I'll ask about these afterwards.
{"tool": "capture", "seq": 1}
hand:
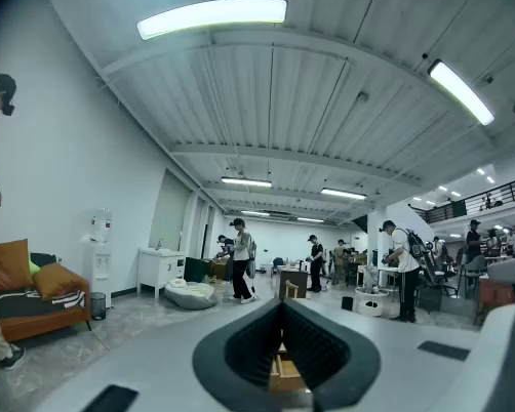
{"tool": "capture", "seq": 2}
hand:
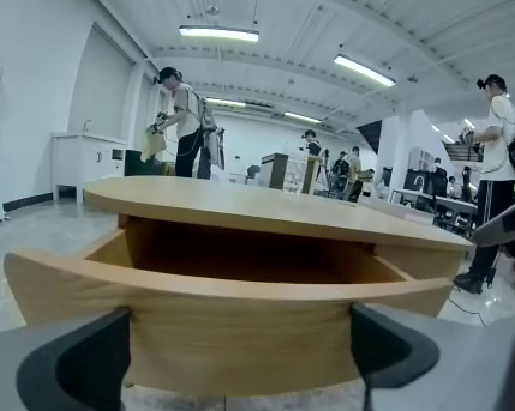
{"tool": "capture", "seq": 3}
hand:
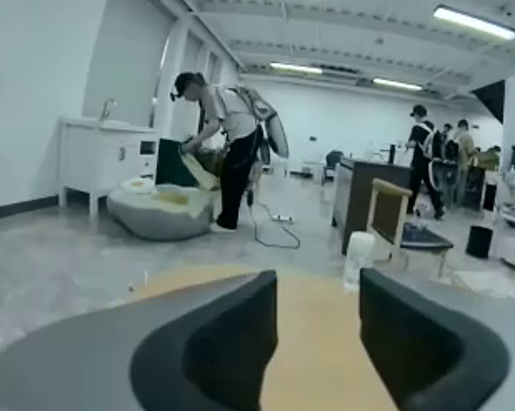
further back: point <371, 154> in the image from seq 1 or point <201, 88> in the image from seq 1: Point <371, 154> in the image from seq 1
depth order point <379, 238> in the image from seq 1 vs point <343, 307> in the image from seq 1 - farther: Point <379, 238> in the image from seq 1
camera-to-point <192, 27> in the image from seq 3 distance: 3.55 meters
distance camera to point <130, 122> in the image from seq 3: 3.24 meters
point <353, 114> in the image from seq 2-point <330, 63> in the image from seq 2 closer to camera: Point <330, 63> in the image from seq 2
